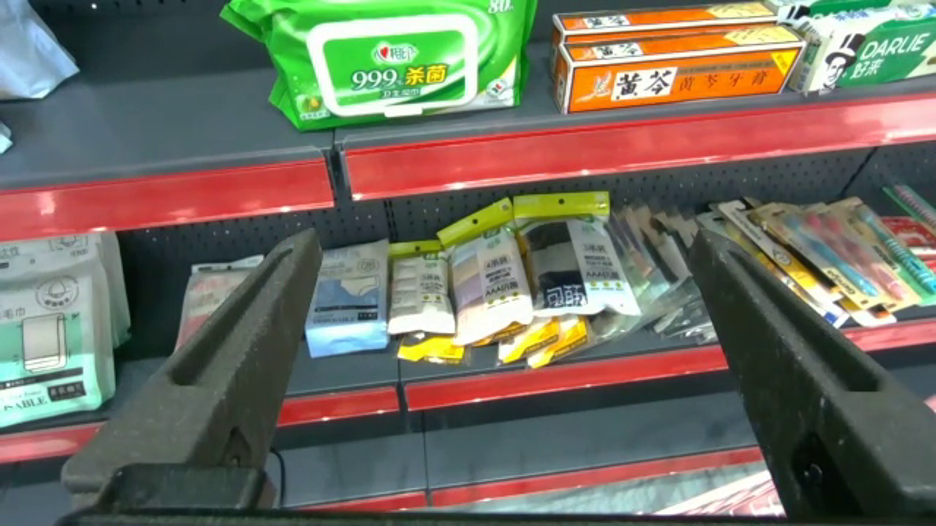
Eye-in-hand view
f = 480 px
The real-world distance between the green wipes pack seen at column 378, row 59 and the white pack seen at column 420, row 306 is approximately 42.8 cm.
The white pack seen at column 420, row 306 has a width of 8.7 cm.
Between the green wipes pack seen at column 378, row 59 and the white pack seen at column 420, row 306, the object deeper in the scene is the white pack.
